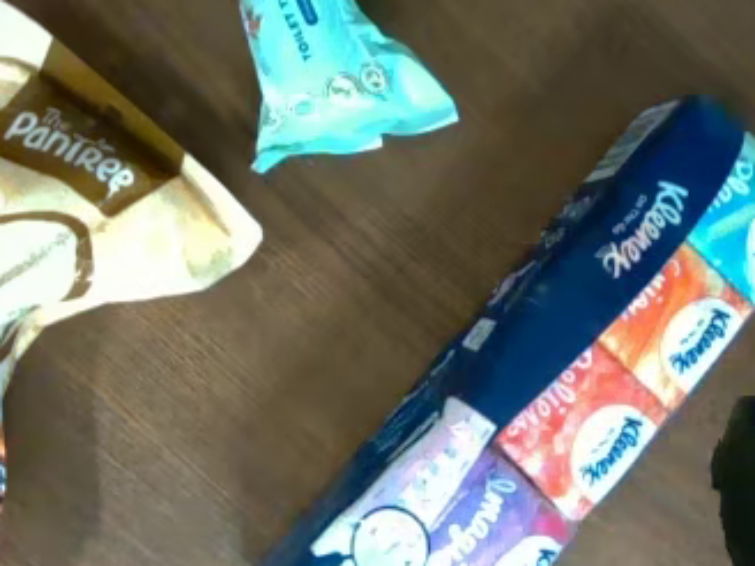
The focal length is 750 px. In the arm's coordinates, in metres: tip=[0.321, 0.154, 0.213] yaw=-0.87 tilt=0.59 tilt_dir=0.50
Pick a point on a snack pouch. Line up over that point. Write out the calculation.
Snack pouch: pixel (88, 222)
Going straight down, the gripper lands at: (283, 320)
Offset right in the image ≈ -0.073 m
Offset up in the image ≈ 0.038 m
Image right, in the arm's axes = (cos(yaw), sin(yaw)) = (cos(-0.87), sin(-0.87)) = (0.645, -0.764)
Image up, in the arm's axes = (-sin(yaw), cos(yaw)) = (0.764, 0.645)
Move = offset right × image right + offset up × image up = -0.073 × (0.645, -0.764) + 0.038 × (0.764, 0.645) = (-0.018, 0.080) m
New position = tip + move = (0.321, 0.154) + (-0.018, 0.080) = (0.303, 0.234) m
Length of the move = √((-0.018)² + 0.080²) = 0.082 m
Lined up before moving (within 0.02 m)? 0.082 ≥ 0.02, so no
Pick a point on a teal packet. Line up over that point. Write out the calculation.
Teal packet: pixel (348, 88)
Going straight down, the gripper lands at: (283, 320)
Offset right in the image ≈ 0.021 m
Offset up in the image ≈ 0.090 m
Image right, in the arm's axes = (cos(yaw), sin(yaw)) = (cos(-0.87), sin(-0.87)) = (0.645, -0.764)
Image up, in the arm's axes = (-sin(yaw), cos(yaw)) = (0.764, 0.645)
Move = offset right × image right + offset up × image up = 0.021 × (0.645, -0.764) + 0.090 × (0.764, 0.645) = (0.082, 0.042) m
New position = tip + move = (0.321, 0.154) + (0.082, 0.042) = (0.403, 0.196) m
Length of the move = √(0.082² + 0.042²) = 0.092 m
Lined up before moving (within 0.02 m)? 0.092 ≥ 0.02, so no
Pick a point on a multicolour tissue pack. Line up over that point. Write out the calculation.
Multicolour tissue pack: pixel (519, 431)
Going straight down, the gripper lands at: (283, 320)
Offset right in the image ≈ 0.083 m
Offset up in the image ≈ -0.035 m
Image right, in the arm's axes = (cos(yaw), sin(yaw)) = (cos(-0.87), sin(-0.87)) = (0.645, -0.764)
Image up, in the arm's axes = (-sin(yaw), cos(yaw)) = (0.764, 0.645)
Move = offset right × image right + offset up × image up = 0.083 × (0.645, -0.764) + (-0.035) × (0.764, 0.645) = (0.027, -0.086) m
New position = tip + move = (0.321, 0.154) + (0.027, -0.086) = (0.348, 0.068) m
Length of the move = √(0.027² + (-0.086)²) = 0.090 m
Lined up before moving (within 0.02 m)? 0.090 ≥ 0.02, so no
